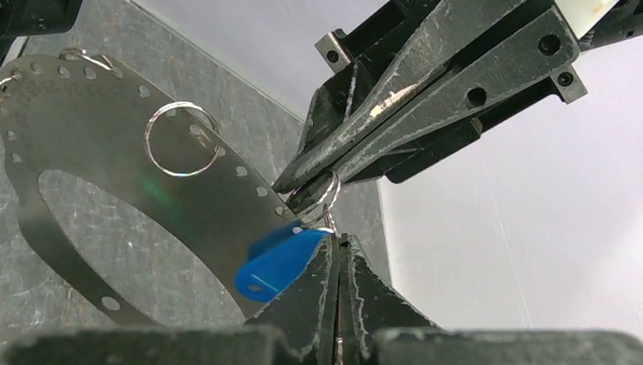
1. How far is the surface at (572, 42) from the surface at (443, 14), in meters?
0.048 m
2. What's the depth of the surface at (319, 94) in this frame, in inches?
8.4 in
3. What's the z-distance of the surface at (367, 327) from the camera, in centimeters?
7.6 cm
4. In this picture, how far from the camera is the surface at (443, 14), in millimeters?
170 mm
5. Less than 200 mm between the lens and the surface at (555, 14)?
yes
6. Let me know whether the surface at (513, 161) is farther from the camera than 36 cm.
yes
